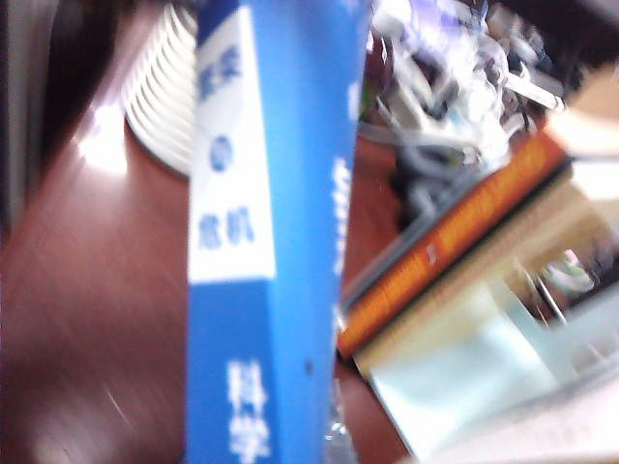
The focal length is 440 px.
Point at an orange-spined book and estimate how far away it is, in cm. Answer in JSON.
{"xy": [538, 157], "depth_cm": 21.5}
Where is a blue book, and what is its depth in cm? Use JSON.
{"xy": [280, 63], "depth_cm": 7.2}
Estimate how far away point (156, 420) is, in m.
0.252
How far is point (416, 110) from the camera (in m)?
0.598
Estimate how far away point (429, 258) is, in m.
0.269
